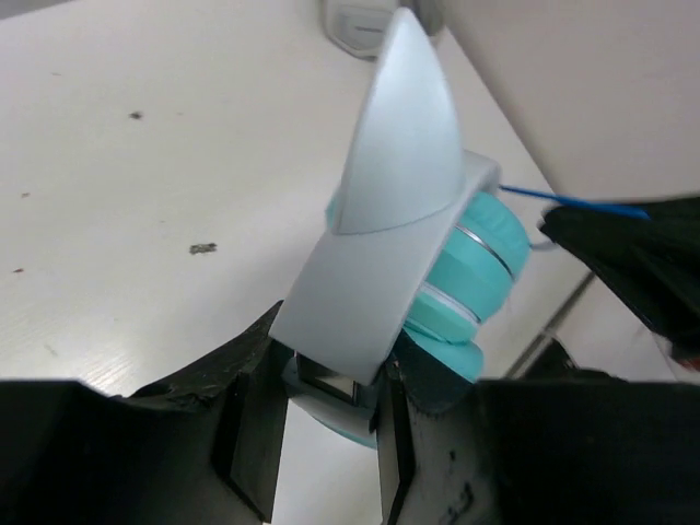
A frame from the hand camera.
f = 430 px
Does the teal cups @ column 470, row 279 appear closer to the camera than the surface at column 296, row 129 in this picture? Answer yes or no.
Yes
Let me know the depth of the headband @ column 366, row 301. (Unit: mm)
Looks like 103 millimeters.
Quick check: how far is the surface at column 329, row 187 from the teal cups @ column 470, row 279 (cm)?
About 44.9 centimeters, straight-line.
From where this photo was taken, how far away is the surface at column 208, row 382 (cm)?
The camera is 7.7 centimeters from the surface at column 208, row 382.
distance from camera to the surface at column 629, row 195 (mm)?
Maybe 678 millimeters.
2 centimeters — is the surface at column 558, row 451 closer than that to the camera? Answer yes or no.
No
